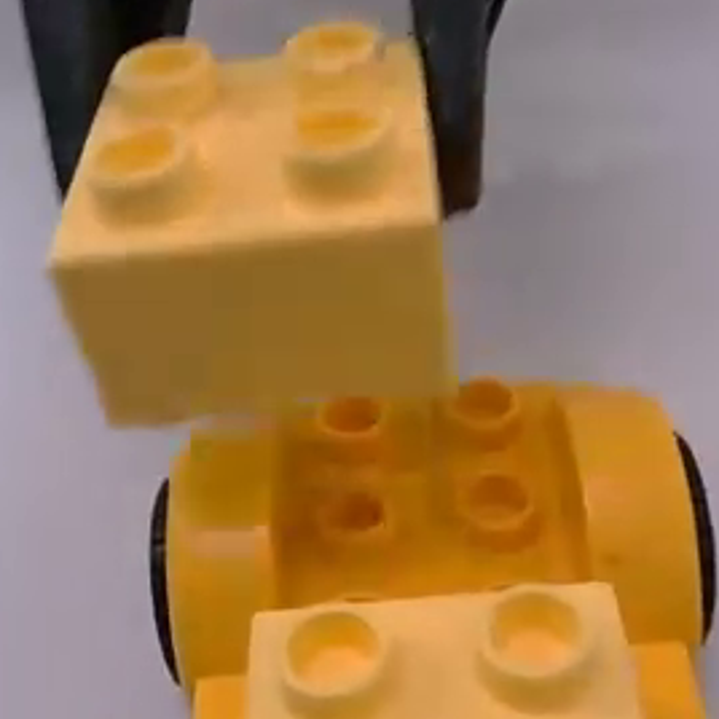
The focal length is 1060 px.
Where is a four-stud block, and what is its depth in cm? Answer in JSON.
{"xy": [256, 264], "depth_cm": 8.6}
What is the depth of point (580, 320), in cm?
18.1
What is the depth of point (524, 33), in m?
0.267
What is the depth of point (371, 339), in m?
0.090
